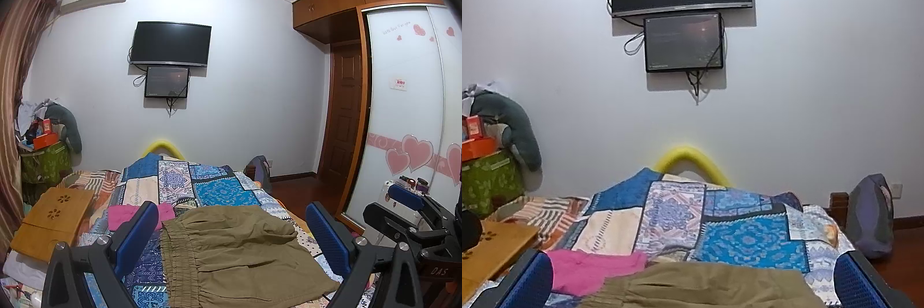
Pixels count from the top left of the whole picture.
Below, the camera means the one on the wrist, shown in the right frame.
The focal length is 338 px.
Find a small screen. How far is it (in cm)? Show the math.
Position in the image: (683, 42)
Opposite edges: (644, 43), (721, 41)
Span in pixels = sqrt((721 - 644)^2 + (43 - 41)^2) = 77 px
True span ≈ 38.2 cm
Depth = focal length * true span / span in pixels = 338 * 38.2 / 77 = 167.7 cm
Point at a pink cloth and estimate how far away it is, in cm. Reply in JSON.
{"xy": [592, 271], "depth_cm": 71.2}
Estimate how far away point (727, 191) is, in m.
1.014
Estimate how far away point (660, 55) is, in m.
1.616
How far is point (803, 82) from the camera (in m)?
1.653
